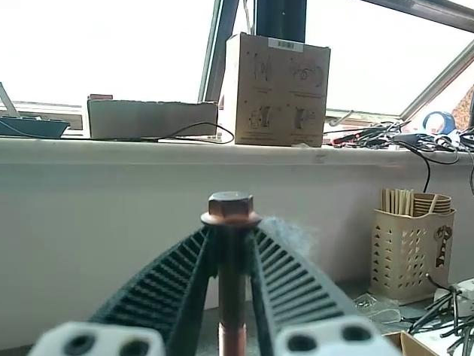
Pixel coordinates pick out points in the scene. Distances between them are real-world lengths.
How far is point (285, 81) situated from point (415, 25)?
37.15 inches

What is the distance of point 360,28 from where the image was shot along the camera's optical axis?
1194mm

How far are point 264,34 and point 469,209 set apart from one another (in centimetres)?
62.8

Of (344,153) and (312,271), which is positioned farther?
(344,153)

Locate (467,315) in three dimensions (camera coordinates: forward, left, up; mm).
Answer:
(545, -372, -222)

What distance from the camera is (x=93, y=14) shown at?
0.83 m

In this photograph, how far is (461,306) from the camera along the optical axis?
0.55 meters

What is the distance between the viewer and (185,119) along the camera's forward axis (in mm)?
485

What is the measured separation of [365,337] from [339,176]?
586mm

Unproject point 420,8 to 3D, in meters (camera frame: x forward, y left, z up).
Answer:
(1.163, -0.631, 0.581)

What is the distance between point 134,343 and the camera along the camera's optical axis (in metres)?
0.07

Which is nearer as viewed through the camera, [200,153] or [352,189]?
[200,153]

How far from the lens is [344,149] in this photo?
61.1 centimetres

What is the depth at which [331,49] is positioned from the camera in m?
0.65

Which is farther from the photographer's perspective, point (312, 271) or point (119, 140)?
point (119, 140)

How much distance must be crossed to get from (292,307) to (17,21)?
3.079 ft

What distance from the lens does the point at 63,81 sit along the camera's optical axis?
83.8cm
